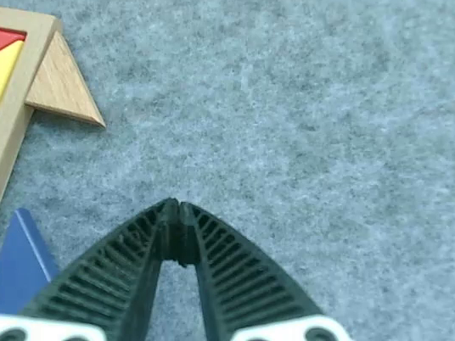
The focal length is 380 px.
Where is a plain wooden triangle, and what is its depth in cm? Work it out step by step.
Location: (62, 86)
Endpoints: (27, 104), (82, 77)
Span in the image = sqrt((82 - 27)**2 + (104 - 77)**2) = 61 px
True span ~ 2.4 cm
Depth = focal length * true span / span in the image = 380 * 2.4 / 61 = 15.0 cm
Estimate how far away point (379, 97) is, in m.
0.146
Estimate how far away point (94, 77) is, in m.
0.164
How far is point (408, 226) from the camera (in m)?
0.135
